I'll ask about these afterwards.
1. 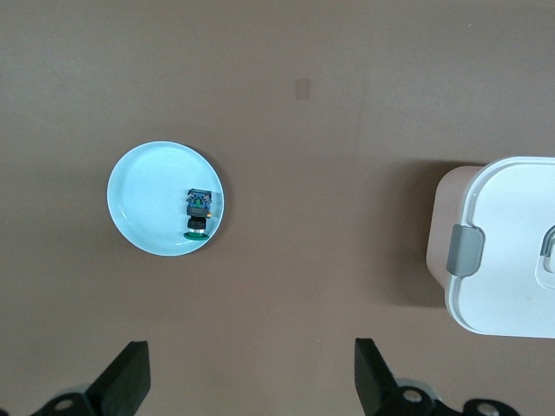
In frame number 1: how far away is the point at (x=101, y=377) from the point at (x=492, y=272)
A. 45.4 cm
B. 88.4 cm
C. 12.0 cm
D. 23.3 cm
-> A
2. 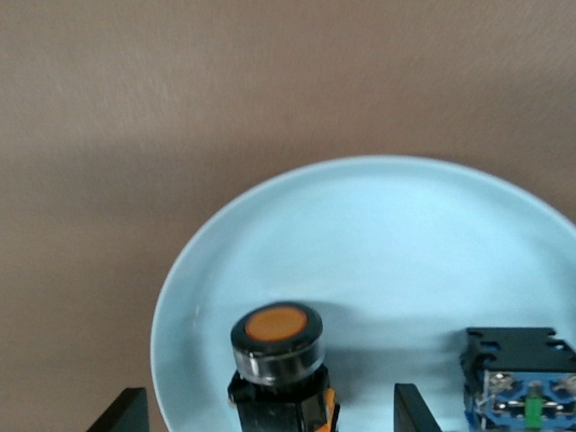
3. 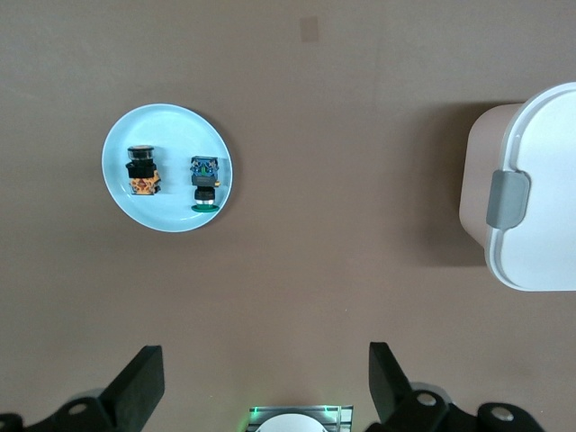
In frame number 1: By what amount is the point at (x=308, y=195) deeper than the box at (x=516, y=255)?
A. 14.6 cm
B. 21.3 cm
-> A
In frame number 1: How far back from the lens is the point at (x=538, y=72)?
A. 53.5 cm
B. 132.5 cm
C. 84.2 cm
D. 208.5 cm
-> A
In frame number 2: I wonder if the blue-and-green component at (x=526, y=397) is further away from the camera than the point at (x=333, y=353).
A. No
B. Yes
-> A
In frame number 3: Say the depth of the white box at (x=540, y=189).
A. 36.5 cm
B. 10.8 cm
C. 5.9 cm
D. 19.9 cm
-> A
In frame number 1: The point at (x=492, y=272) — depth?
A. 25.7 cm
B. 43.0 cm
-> B
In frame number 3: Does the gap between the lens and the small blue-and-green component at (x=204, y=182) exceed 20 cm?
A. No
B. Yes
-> B
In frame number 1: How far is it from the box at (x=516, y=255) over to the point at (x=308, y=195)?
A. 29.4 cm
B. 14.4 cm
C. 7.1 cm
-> A
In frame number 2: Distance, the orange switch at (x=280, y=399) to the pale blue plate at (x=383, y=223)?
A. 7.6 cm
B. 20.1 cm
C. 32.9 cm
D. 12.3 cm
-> A
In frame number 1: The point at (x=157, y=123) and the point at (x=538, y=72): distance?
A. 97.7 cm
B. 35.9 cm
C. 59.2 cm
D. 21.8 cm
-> C
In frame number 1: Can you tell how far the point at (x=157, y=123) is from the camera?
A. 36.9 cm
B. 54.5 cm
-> B
